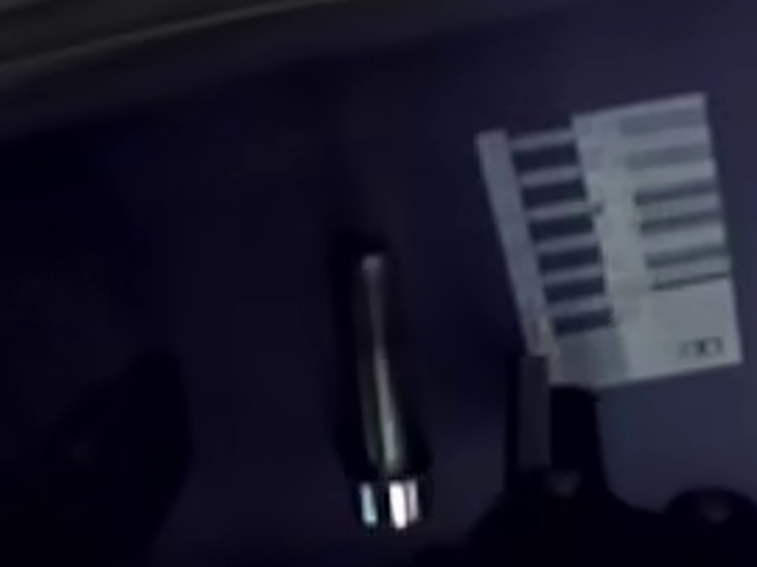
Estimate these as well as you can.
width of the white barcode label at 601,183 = 0.035 m.
